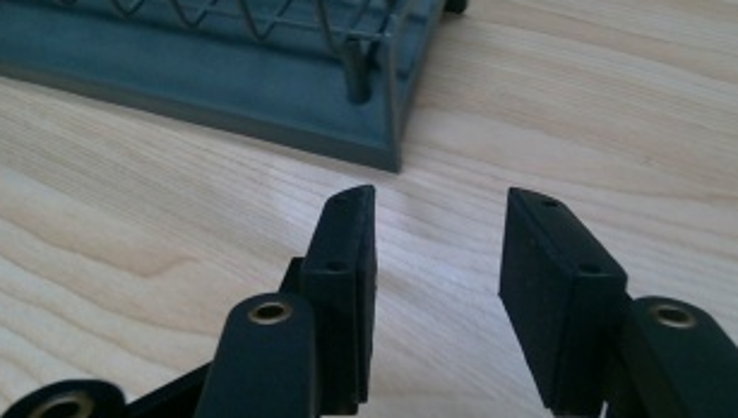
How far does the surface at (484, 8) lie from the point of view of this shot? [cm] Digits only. 23
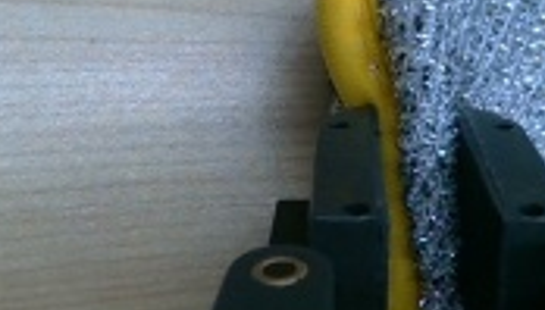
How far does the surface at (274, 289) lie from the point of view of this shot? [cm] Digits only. 7
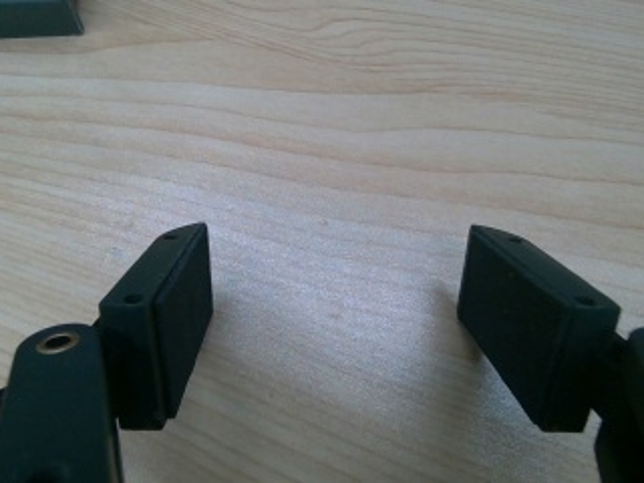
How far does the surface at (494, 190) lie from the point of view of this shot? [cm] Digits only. 12
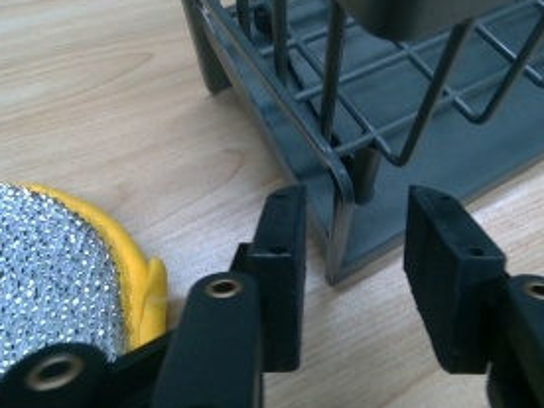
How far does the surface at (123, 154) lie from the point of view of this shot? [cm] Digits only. 16
